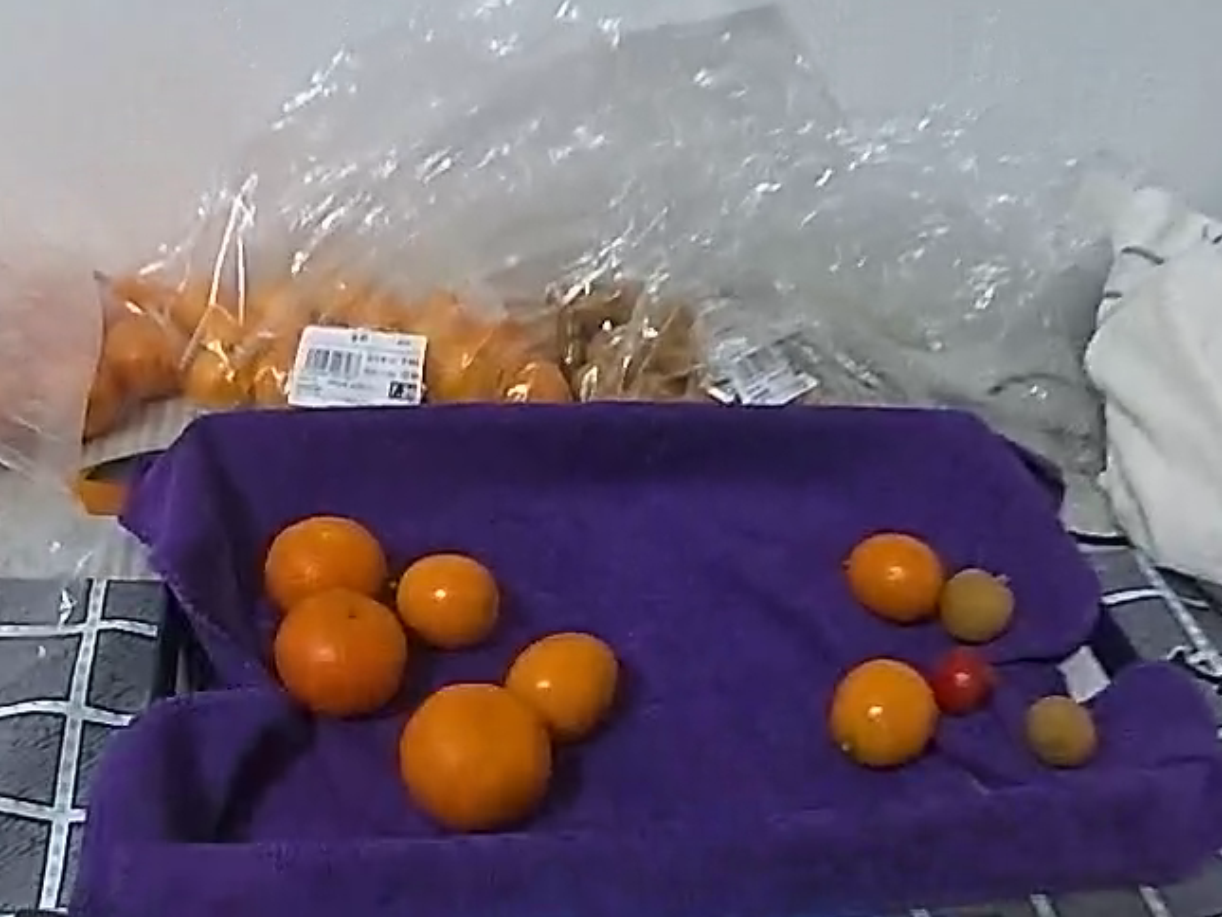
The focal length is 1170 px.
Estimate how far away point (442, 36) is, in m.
0.48
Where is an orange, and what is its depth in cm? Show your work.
Location: (472, 747)
Opposite edges: (400, 757), (550, 757)
Size in the image = 550 − 400 = 150 px
Physical size ≈ 4.2 cm
Depth = focal length × physical size / size in the image = 1170 × 4.2 / 150 = 32.8 cm
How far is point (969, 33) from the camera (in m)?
0.53
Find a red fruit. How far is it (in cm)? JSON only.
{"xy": [957, 677], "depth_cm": 37.9}
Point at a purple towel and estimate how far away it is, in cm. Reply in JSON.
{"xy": [262, 849], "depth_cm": 29.0}
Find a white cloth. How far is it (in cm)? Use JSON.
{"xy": [1209, 360], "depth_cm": 44.6}
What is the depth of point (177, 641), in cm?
35.4
